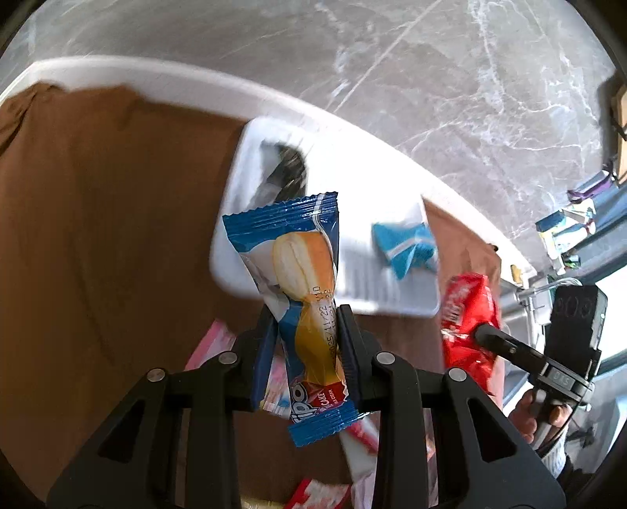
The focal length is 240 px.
For the log: distance between point (167, 240) and the blue cake packet located at (302, 297)? (Use null if it's out of view.)
=> About 0.145 meters.
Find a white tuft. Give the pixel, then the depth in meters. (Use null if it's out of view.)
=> null
